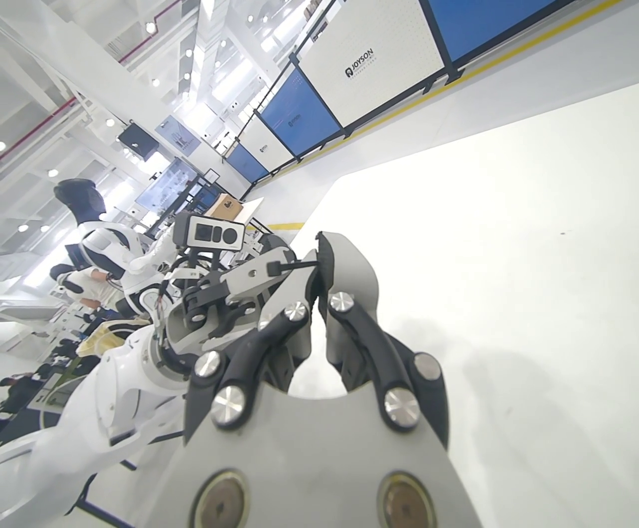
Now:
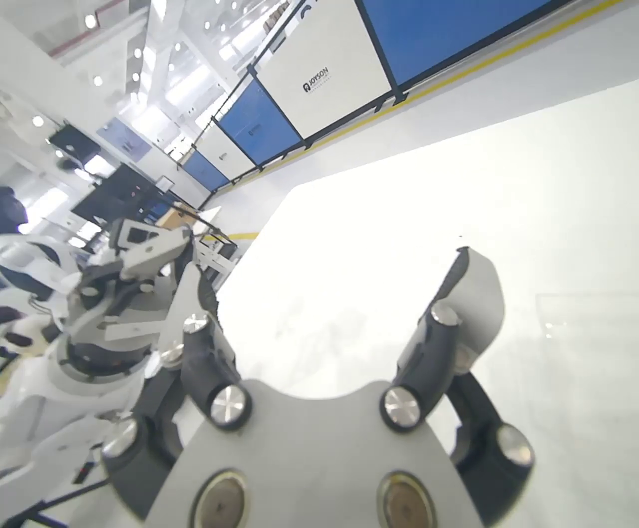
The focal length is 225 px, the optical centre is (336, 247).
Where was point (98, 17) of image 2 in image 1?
[157, 23]
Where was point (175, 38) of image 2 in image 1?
[221, 35]
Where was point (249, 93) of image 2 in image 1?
[290, 84]
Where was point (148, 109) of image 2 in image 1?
[196, 106]
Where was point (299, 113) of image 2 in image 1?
[340, 100]
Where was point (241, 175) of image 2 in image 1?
[280, 166]
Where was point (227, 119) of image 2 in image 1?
[268, 111]
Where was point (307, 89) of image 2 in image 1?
[350, 74]
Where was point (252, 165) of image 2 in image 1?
[291, 156]
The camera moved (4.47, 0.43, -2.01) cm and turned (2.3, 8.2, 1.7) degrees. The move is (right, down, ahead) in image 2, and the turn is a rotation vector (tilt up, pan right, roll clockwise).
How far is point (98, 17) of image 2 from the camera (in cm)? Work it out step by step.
In image 1: (157, 23)
Lens distortion: too large to triangulate
Depth ≈ 317.9 cm
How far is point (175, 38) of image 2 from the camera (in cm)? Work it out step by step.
In image 1: (221, 35)
Lens distortion: small
Without the rotation = (221, 35) rotated by (-2.3, -8.2, -1.7) degrees = (176, 38)
Disparity in x = 176 - 175 = 1 px, too small to triangulate
Depth ≈ 395.6 cm
